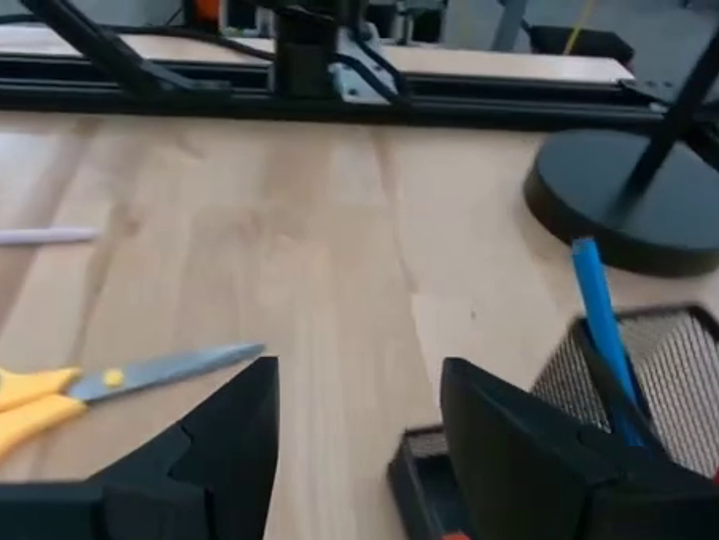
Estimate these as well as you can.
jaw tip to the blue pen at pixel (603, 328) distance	10.2 centimeters
